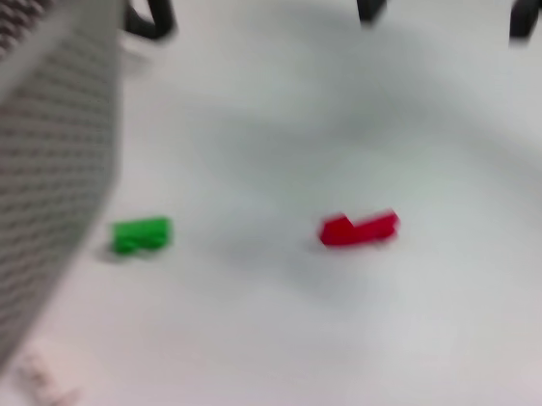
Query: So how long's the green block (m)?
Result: 0.030 meters.
